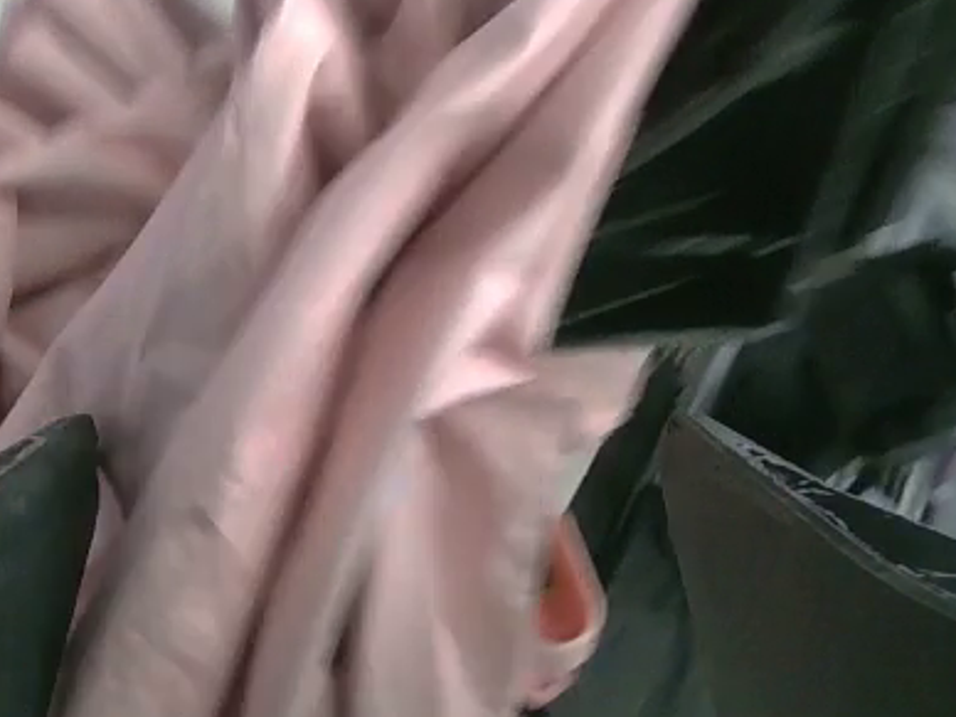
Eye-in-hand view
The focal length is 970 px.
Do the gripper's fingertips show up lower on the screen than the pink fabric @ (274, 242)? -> yes
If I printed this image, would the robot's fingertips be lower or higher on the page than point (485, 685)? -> higher
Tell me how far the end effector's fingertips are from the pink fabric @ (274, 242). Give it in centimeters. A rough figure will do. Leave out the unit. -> 4
